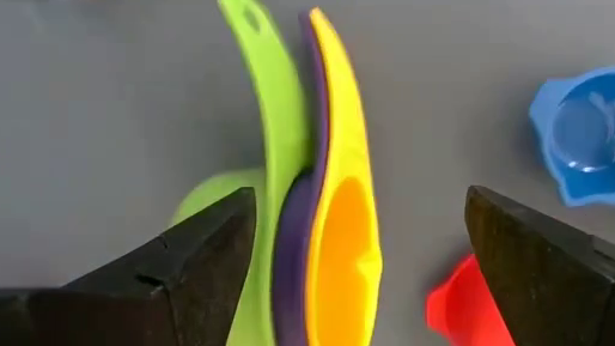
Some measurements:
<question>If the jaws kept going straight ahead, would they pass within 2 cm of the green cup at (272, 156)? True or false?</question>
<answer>false</answer>
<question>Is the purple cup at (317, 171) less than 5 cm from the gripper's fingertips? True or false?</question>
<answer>true</answer>
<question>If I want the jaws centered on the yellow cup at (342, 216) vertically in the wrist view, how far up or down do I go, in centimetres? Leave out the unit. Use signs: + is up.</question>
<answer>-1.9</answer>
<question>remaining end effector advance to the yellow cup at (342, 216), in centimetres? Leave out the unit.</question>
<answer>3.0</answer>
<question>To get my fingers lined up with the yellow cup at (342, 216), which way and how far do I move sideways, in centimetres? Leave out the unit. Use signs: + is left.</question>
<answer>0.8</answer>
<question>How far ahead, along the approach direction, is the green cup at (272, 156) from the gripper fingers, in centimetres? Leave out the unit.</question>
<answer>2.3</answer>
